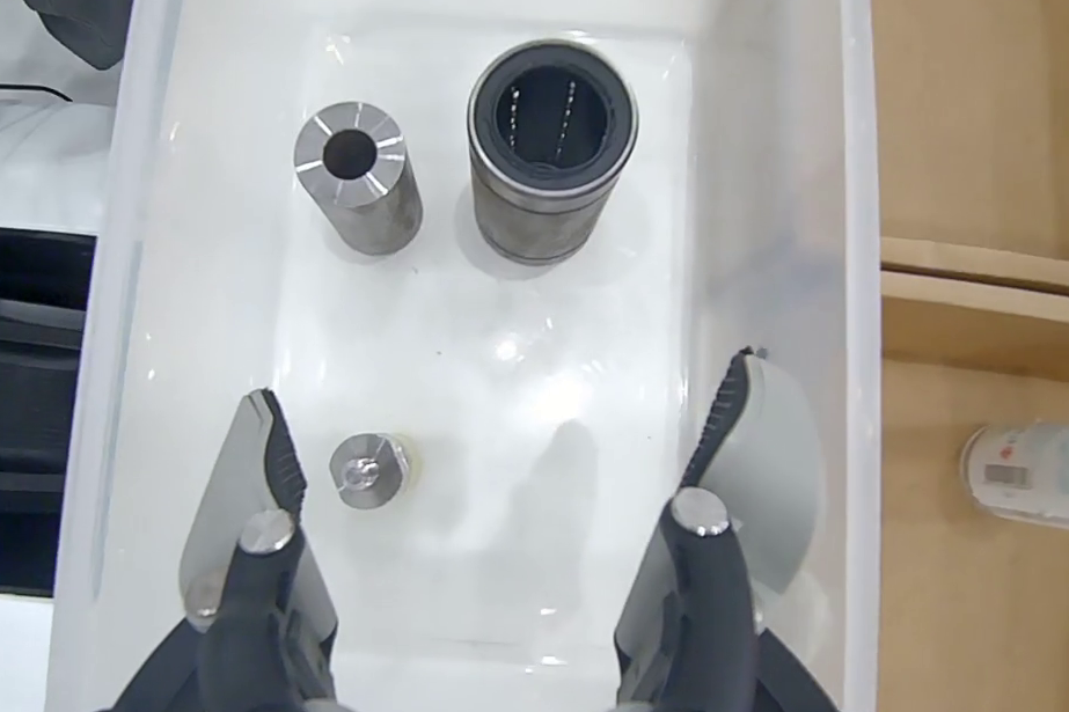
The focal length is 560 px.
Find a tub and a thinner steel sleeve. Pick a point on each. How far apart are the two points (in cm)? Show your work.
Tub: pixel (859, 140), depth ≈ 13.8 cm
Thinner steel sleeve: pixel (360, 188), depth ≈ 18.3 cm
Offset in the image plane ≈ 14.0 cm
Depth offset = 18.3 − 13.8 = 4.5 cm
Distance = √(offset in the image plane² + depth offset²) = √(14.0² + 4.5²) = 14.7 cm
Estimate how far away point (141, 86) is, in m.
0.14
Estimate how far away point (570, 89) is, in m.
0.17
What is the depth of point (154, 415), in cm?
15.2
